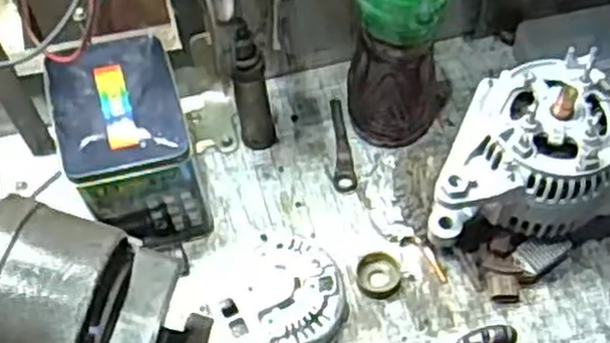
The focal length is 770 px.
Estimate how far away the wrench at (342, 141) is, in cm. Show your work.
Opposite edges: (331, 99), (349, 192)
Physical size across the line of sight ≈ 8.9 cm
Apparent size = √((349 − 331)² + (192 − 99)²) = 95 px
Distance = focal length × physical size ÷ apparent size = 770 × 8.9 ÷ 95 = 72.1 cm
